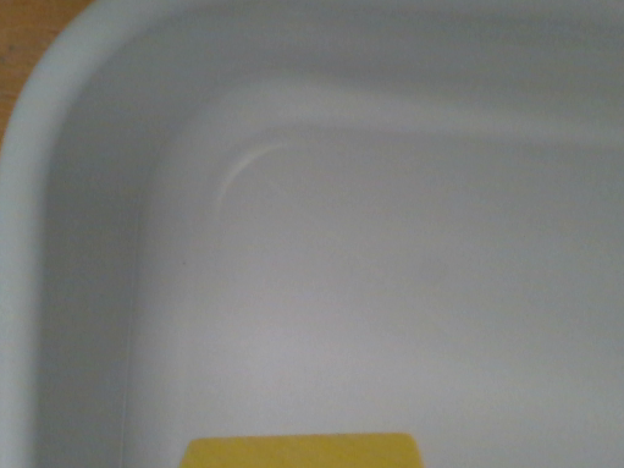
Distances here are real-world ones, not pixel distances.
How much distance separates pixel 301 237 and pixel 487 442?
144mm

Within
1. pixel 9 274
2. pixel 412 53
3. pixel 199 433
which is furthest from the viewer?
pixel 199 433

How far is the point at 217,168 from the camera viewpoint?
37.0cm

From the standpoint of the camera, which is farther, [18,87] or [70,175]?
[18,87]

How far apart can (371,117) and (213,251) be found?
0.10 metres

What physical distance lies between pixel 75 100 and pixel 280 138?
12.8cm

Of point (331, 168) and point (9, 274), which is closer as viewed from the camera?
point (9, 274)

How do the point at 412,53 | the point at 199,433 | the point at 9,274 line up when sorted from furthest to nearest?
1. the point at 199,433
2. the point at 412,53
3. the point at 9,274

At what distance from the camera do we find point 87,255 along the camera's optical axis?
0.30m

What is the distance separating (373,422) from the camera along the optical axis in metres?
0.39

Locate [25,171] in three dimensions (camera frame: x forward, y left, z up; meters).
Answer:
(0.254, 0.097, 0.021)

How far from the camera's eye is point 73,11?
36.7 cm

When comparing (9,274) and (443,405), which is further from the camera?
(443,405)

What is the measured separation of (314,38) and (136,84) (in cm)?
9.5

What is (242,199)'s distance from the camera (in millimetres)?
372

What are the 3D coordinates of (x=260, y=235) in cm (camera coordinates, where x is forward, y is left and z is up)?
(37.4, 2.6, -0.1)

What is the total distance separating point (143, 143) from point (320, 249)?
0.10 metres

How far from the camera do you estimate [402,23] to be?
0.28 m

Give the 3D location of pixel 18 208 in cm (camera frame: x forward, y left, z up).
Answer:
(25.5, 10.0, 0.9)

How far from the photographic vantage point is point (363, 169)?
1.212 ft

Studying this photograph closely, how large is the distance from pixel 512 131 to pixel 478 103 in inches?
0.85

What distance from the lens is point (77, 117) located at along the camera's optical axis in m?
0.27

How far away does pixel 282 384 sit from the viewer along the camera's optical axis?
1.259ft
